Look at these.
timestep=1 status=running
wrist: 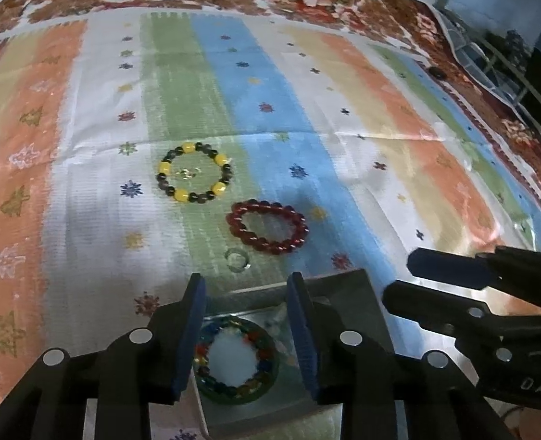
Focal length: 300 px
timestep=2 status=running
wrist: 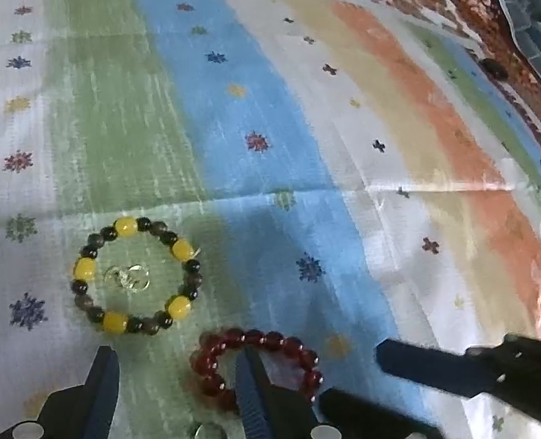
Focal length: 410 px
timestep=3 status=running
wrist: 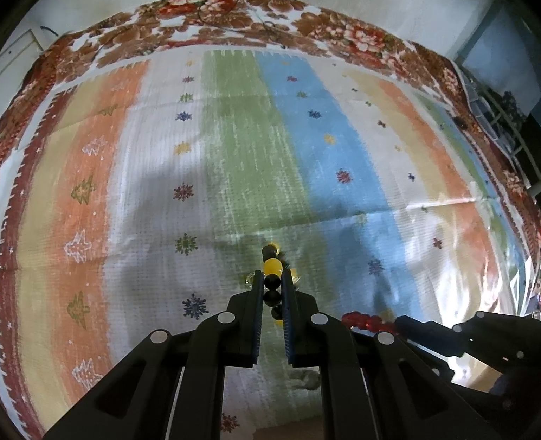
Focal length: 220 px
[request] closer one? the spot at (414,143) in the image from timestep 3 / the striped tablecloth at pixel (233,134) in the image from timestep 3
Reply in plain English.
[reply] That's the striped tablecloth at pixel (233,134) in the image from timestep 3.
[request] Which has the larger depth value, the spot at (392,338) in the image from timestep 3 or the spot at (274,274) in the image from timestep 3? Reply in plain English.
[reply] The spot at (274,274) in the image from timestep 3, it's more distant.
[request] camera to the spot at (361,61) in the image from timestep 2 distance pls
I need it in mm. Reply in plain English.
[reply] Approximately 512 mm.
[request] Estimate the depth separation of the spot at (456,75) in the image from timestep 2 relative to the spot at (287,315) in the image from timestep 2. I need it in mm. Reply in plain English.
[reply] I'd say 400 mm.
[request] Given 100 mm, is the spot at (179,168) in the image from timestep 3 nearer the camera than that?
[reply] nope
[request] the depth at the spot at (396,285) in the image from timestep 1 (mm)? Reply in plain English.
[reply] The spot at (396,285) in the image from timestep 1 sits about 132 mm away.
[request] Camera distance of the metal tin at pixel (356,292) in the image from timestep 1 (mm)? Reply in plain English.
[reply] 224 mm or so.
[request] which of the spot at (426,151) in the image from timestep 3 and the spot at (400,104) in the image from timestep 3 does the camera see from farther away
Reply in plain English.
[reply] The spot at (400,104) in the image from timestep 3 is more distant.
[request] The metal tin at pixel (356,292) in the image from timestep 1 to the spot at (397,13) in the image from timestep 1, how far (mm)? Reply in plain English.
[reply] Just about 1201 mm.
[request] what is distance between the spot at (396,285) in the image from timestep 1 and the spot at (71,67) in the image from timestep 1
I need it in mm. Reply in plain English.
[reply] Best guess: 492 mm.
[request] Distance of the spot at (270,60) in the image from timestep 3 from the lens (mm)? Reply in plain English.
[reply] The depth is 361 mm.
